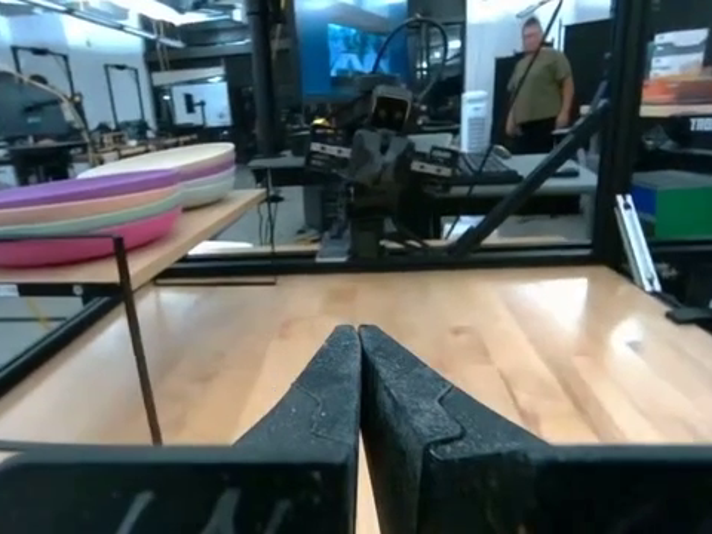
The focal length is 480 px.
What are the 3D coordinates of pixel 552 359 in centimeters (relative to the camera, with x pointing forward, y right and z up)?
(49.1, 19.3, -9.2)

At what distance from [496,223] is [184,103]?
3.615 metres

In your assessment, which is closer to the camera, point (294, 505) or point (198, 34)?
point (294, 505)

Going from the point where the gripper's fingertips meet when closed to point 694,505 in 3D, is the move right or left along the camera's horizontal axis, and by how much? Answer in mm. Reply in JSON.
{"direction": "right", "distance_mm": 25}

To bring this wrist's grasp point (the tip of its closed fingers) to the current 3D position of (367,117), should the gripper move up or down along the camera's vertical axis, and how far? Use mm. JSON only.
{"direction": "up", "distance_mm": 208}

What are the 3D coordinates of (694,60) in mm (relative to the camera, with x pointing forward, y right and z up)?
(2457, 1627, 998)

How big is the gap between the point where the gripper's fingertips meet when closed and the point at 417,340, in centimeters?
44.0

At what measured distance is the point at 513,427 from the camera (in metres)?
0.066

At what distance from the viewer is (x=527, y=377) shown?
1.505 feet

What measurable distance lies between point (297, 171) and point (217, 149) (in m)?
0.493

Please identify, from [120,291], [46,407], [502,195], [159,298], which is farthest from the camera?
[502,195]

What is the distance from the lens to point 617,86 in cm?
68.9

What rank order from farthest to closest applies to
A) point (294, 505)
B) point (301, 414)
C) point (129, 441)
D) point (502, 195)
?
point (502, 195) > point (129, 441) > point (301, 414) > point (294, 505)

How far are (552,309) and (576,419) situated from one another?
0.752 feet

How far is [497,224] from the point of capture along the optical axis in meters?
0.767

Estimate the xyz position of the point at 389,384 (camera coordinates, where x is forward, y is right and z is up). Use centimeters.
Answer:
(7.8, 0.5, -1.9)

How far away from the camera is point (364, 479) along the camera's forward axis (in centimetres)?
33.5

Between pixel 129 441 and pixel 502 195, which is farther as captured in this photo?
pixel 502 195

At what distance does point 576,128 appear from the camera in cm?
71.7

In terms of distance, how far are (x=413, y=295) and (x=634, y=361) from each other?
0.894 feet

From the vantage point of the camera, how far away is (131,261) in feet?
1.210

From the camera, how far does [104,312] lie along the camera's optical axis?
65.6 centimetres

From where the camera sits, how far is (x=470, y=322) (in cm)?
57.8

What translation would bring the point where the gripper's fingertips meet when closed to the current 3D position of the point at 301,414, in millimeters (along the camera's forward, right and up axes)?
(-44, -8, 0)

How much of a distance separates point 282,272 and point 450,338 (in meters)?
0.334

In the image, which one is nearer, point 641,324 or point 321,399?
point 321,399

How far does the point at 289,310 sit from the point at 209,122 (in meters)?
3.534
